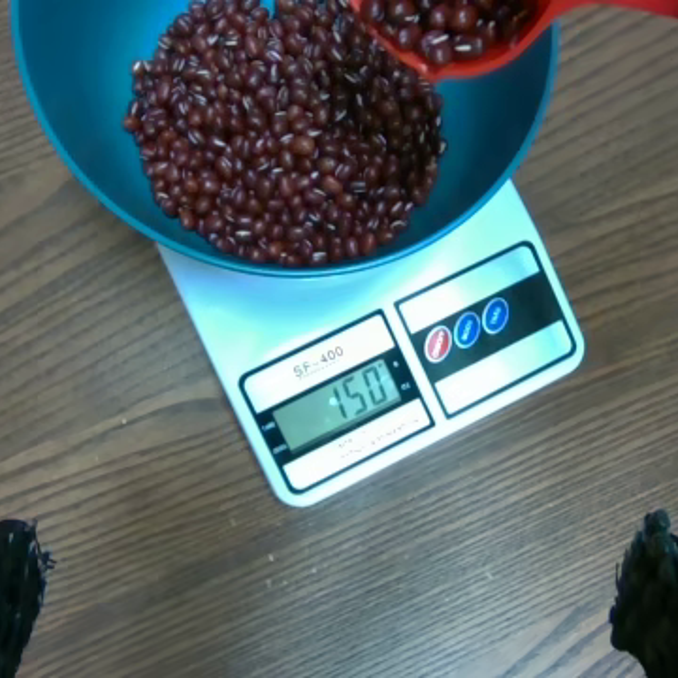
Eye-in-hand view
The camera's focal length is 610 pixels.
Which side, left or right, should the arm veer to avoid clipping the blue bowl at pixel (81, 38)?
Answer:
right
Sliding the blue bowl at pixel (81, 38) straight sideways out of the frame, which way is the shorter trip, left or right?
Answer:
left
